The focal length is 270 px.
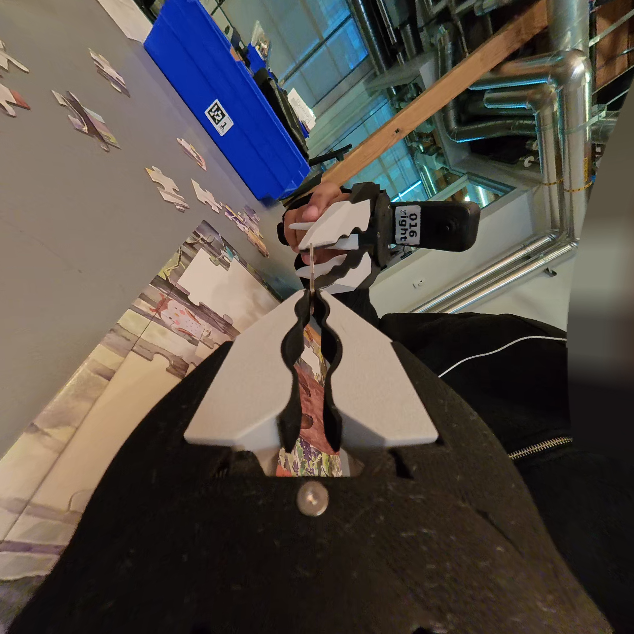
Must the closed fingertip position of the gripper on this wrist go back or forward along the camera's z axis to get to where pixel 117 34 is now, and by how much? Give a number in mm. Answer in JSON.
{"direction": "forward", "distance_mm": 189}

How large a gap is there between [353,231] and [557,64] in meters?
2.804

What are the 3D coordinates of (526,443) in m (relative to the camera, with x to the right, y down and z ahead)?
(0.203, 0.123, 0.258)

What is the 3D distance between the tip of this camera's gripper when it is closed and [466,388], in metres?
0.267

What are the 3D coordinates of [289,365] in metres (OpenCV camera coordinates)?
(-0.010, 0.017, 0.093)

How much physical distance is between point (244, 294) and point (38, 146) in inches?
6.38

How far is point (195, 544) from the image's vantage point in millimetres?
44

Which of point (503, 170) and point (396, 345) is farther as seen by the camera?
point (503, 170)

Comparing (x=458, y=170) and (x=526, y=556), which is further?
(x=458, y=170)

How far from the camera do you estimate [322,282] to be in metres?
0.194

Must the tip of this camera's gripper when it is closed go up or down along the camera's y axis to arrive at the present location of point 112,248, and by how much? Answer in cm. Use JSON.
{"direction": "up", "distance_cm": 2.7}

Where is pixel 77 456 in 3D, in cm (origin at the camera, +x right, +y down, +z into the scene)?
(-8.9, 5.2, 9.9)

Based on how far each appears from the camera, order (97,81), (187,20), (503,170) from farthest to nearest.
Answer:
(503,170)
(187,20)
(97,81)

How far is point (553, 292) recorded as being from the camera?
2638 millimetres

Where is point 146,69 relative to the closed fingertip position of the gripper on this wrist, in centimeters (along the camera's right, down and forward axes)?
(-23.4, -32.5, 21.2)

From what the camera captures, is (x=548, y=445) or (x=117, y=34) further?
(x=117, y=34)

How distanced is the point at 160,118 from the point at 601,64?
12.148 feet

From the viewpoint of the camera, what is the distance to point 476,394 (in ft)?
1.025

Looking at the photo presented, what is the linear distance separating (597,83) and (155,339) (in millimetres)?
3866

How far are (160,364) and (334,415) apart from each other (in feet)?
0.389

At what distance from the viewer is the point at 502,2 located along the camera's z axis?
2.057 meters

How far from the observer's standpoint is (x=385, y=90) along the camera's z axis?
194.29 inches

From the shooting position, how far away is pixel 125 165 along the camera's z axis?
21.5 centimetres

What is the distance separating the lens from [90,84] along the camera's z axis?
0.234m

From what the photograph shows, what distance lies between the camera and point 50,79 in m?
0.193

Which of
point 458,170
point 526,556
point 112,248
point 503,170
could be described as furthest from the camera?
point 458,170
